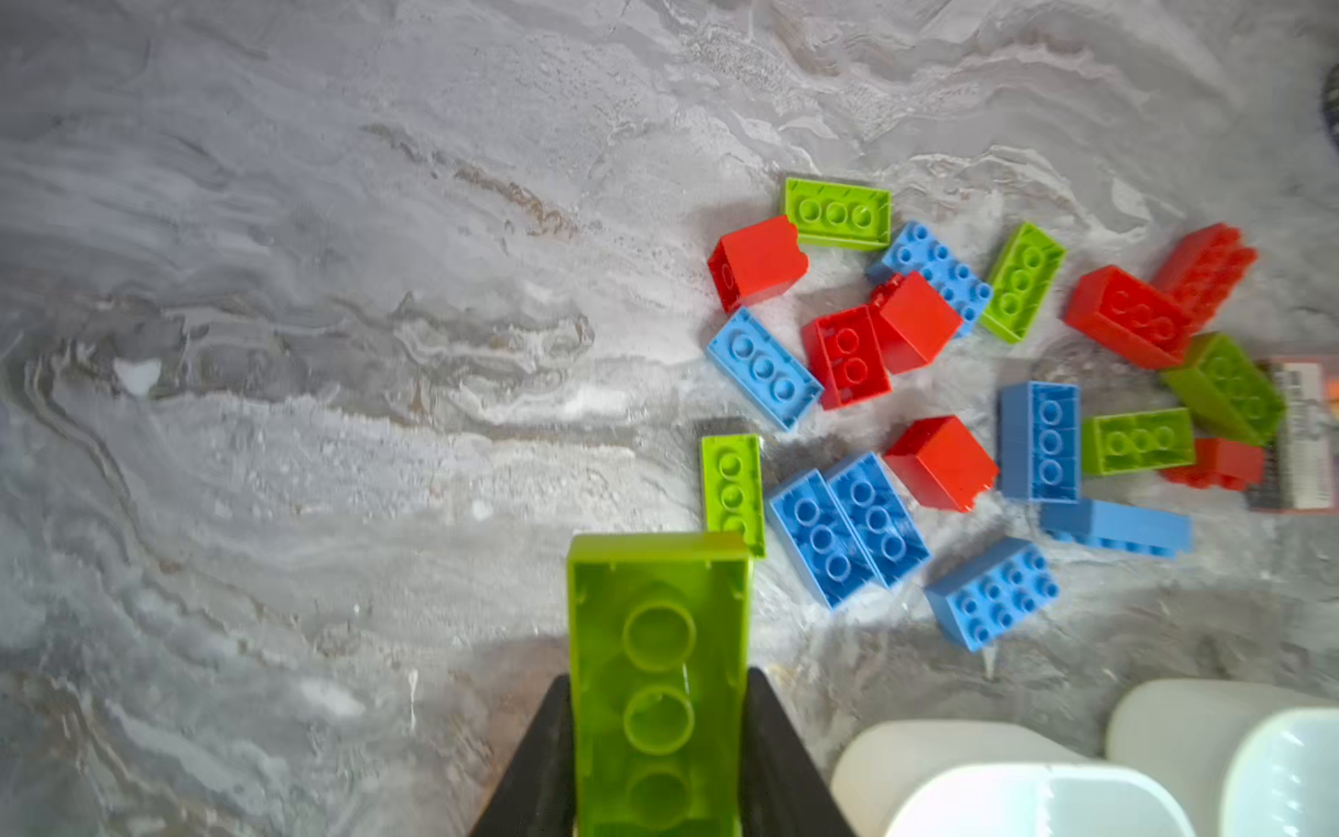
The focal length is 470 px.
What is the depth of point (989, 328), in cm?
28.5
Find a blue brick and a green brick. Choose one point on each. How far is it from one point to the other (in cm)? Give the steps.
Blue brick: pixel (774, 379), depth ≈ 26.8 cm
Green brick: pixel (657, 591), depth ≈ 8.0 cm
Offset across the image ≈ 8.6 cm
Depth offset = 26.8 - 8.0 = 18.8 cm
Total distance = √(offset across the image² + depth offset²) = √(8.6² + 18.8²) = 20.7 cm
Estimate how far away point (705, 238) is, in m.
0.274
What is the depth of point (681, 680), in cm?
8.2
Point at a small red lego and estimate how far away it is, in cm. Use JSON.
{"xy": [755, 266], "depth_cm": 24.4}
